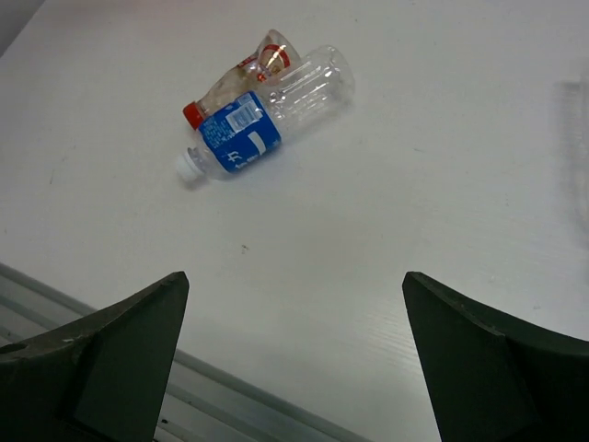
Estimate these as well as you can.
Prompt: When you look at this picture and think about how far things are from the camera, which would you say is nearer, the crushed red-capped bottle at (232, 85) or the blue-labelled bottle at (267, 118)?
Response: The blue-labelled bottle

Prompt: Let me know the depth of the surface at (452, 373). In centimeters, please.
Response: About 10.2 centimeters

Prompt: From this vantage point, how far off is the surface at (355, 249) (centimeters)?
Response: About 34.9 centimeters

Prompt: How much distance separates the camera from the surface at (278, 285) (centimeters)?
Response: About 35.2 centimeters

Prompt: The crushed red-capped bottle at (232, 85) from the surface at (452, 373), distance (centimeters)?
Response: About 40.4 centimeters

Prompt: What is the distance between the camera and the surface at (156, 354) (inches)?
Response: About 4.7 inches

